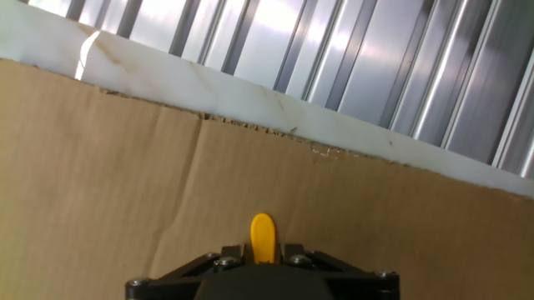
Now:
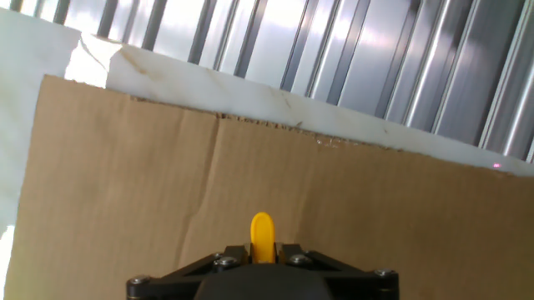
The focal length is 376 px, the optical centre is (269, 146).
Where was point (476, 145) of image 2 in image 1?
[489, 164]
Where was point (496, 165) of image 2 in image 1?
[512, 187]
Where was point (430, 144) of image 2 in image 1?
[440, 160]
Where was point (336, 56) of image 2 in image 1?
[337, 59]
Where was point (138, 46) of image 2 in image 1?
[113, 32]
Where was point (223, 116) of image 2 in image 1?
[206, 116]
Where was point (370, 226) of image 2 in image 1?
[368, 251]
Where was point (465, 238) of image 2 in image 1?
[475, 269]
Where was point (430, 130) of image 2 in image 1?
[439, 144]
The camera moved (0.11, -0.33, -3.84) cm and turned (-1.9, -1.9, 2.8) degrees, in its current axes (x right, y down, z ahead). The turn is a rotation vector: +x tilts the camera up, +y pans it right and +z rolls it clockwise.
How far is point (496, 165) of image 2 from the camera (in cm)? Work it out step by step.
Same point in image 1: (512, 187)
Lens distortion: small
With the camera's turn undone = (512, 187) rotated by (1.9, 1.9, -2.8) degrees = (531, 163)
Parallax in x = 531 - 496 = 35 px
Pixels from centre = 531 - 269 = 262 px
Depth = (focal length · move right - pixels from centre · move ahead) / parallax = (376 · 0.11 - 262 · (-3.84)) / 35 = (41.36 - (-1006.08)) / 35 = 1047.44 / 35 = 29.9 cm
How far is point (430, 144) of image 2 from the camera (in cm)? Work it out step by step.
Same point in image 1: (440, 160)
Lens distortion: small
With the camera's turn undone = (440, 160) rotated by (1.9, 1.9, -2.8) degrees = (455, 139)
Parallax in x = 455 - 430 = 25 px
Pixels from centre = 455 - 269 = 186 px
Depth = (focal length · move right - pixels from centre · move ahead) / parallax = (376 · 0.11 - 186 · (-3.84)) / 25 = (41.36 - (-714.24)) / 25 = 755.6 / 25 = 30.2 cm
